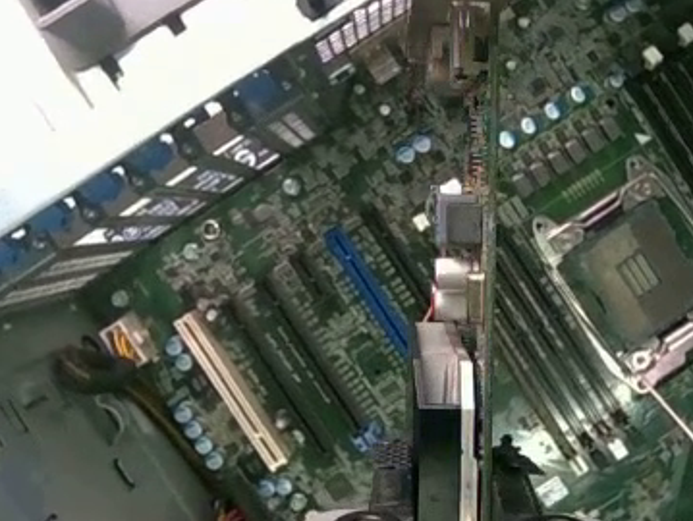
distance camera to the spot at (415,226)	37.1 cm
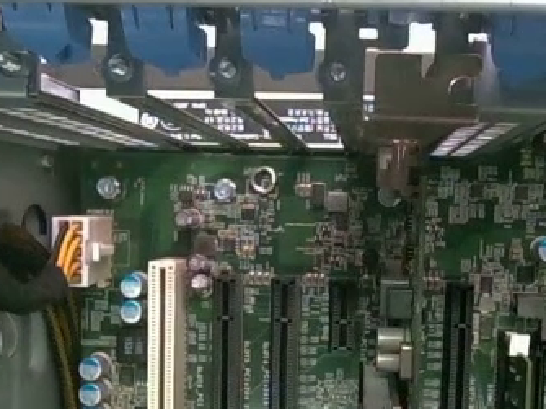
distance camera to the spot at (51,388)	23.4 cm
